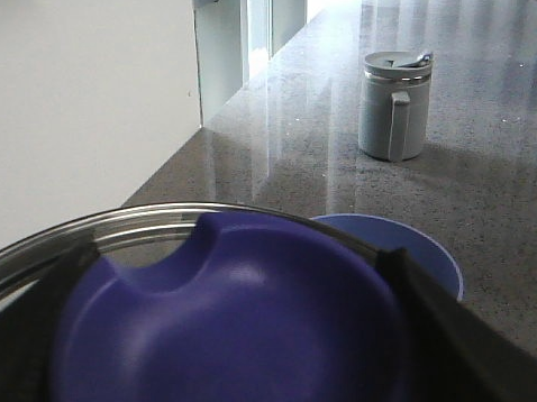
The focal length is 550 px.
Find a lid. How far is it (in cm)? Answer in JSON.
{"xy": [393, 65], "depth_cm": 68.2}
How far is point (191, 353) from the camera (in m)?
0.088
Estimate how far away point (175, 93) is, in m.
0.711
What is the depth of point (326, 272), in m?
0.098
